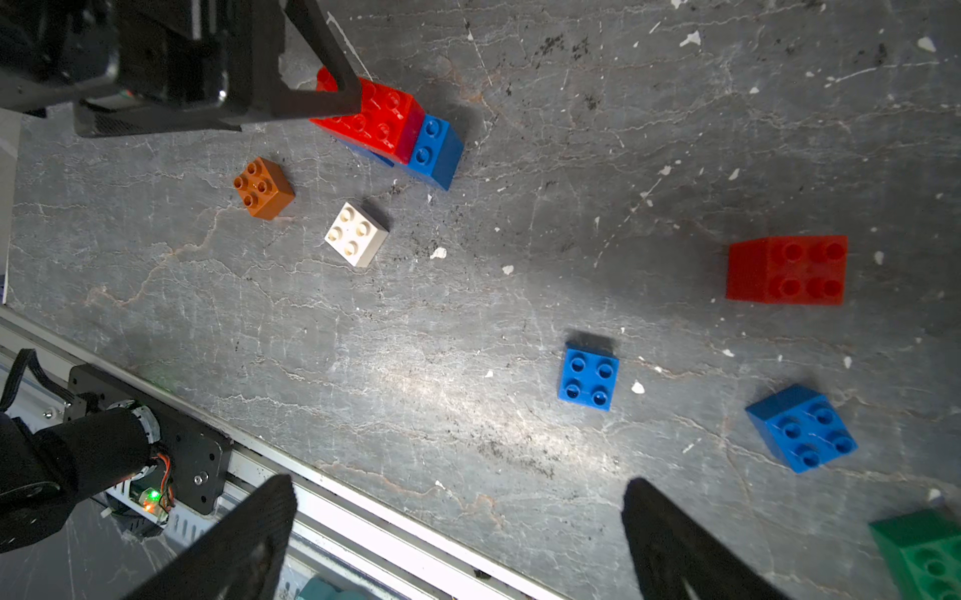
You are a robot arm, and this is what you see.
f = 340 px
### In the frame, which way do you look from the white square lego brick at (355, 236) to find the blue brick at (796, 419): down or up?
Down.

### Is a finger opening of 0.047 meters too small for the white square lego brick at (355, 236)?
No.

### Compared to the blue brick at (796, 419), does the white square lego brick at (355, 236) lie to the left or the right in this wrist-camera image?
Left.

